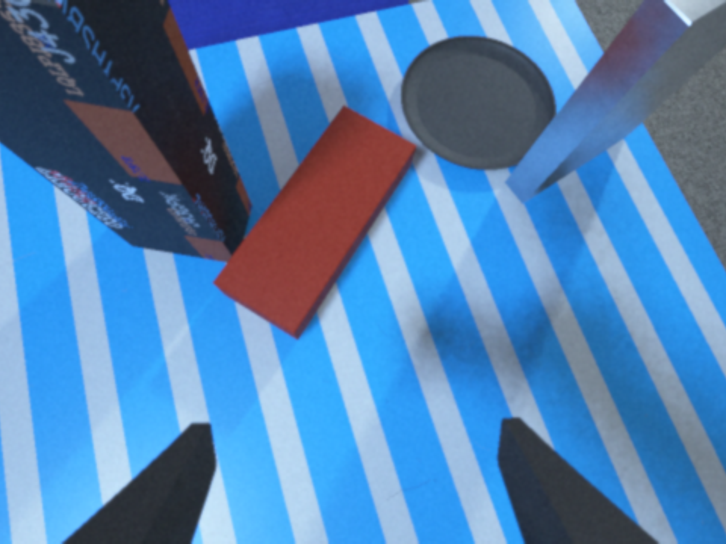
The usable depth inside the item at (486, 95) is 0.7cm.
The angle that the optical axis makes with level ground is 73°.
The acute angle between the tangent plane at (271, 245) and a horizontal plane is 0°.
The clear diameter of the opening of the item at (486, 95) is 12.9cm.
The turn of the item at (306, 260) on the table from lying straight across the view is 59°.
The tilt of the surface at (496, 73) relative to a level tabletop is 0°.
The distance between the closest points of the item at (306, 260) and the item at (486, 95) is 1.9cm.
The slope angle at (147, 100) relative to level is 90°.
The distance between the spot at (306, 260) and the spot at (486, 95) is 22.2cm.
